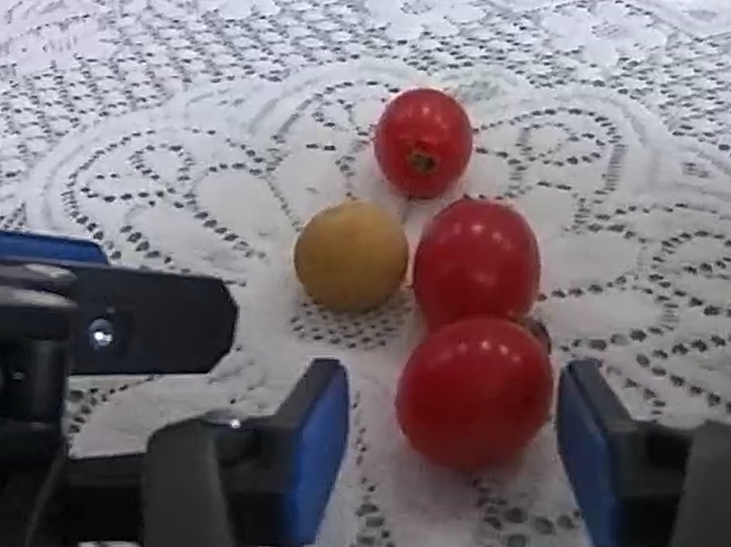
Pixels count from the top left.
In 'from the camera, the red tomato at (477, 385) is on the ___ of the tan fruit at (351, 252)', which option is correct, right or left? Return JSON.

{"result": "right"}

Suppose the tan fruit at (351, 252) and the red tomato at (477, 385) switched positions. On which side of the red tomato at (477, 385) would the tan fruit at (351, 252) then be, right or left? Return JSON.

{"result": "right"}

